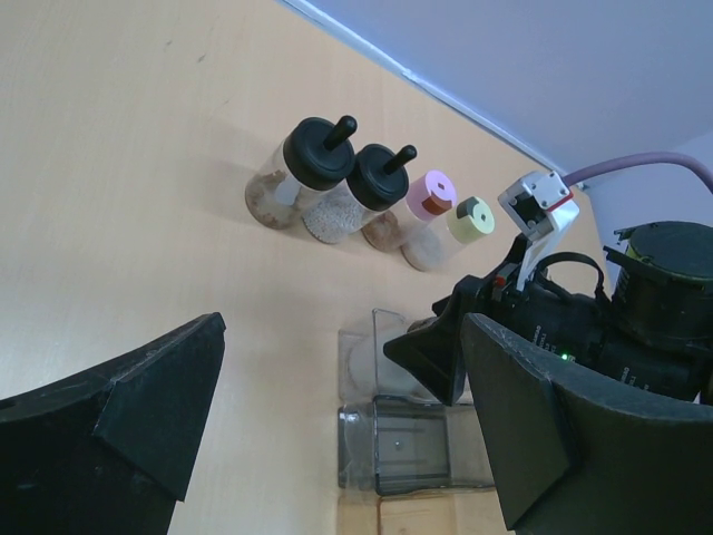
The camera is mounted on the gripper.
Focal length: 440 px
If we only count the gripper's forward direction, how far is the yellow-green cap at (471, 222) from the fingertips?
26.6 cm
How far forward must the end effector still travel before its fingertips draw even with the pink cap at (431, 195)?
26.7 cm
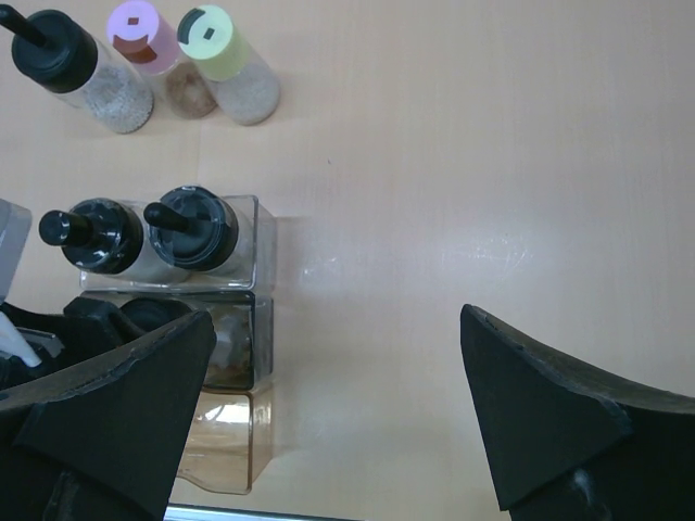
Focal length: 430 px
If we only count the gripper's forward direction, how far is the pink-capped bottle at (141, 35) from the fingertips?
28.0 cm
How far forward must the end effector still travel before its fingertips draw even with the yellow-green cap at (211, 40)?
26.7 cm
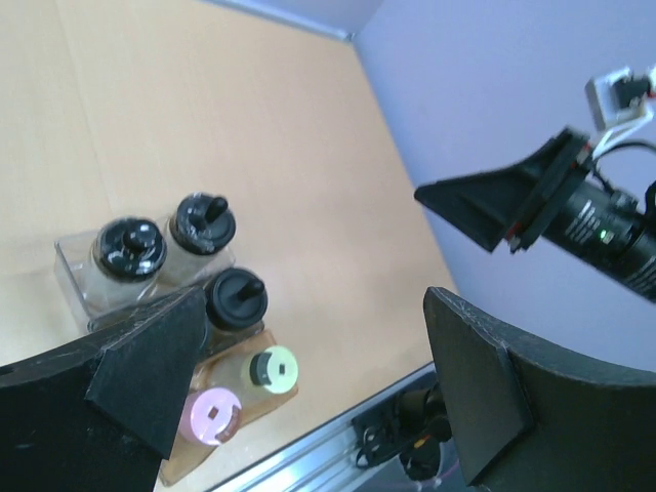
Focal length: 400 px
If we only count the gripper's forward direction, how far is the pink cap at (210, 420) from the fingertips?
1.9 cm
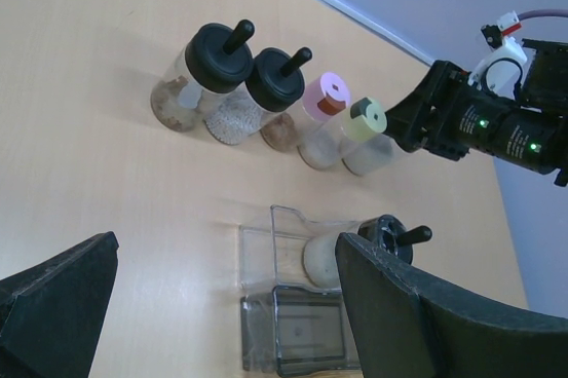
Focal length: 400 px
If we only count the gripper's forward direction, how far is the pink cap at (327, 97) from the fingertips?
27.9 cm
